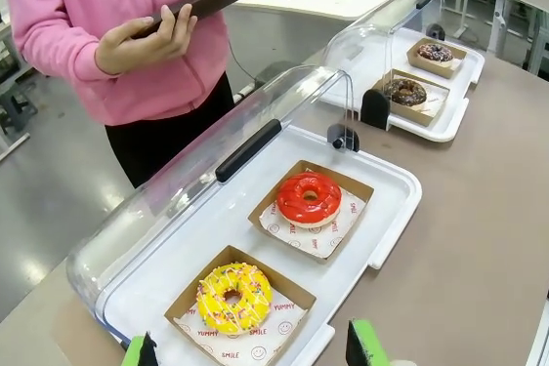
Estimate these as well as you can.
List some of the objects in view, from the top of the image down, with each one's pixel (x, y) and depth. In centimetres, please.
1. chocolate donut: [432, 52]; 69.2 cm
2. brown cardboard tray: [413, 59]; 70.4 cm
3. white plastic tray: [363, 69]; 55.8 cm
4. chocolate donut: [401, 91]; 63.2 cm
5. brown cardboard tray: [424, 118]; 58.1 cm
6. clear plastic cover: [178, 188]; 33.9 cm
7. red glazed donut: [307, 199]; 52.5 cm
8. yellow frosted donut: [253, 288]; 42.3 cm

